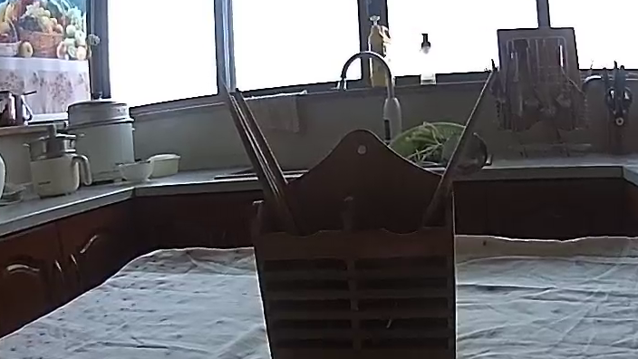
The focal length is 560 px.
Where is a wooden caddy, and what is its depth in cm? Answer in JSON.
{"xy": [360, 303], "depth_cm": 40.3}
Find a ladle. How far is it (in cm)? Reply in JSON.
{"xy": [449, 173], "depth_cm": 41.9}
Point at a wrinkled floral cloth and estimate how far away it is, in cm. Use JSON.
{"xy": [561, 334], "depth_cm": 46.3}
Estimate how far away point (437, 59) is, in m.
2.058
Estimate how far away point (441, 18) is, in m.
2.051
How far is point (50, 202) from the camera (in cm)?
139.0
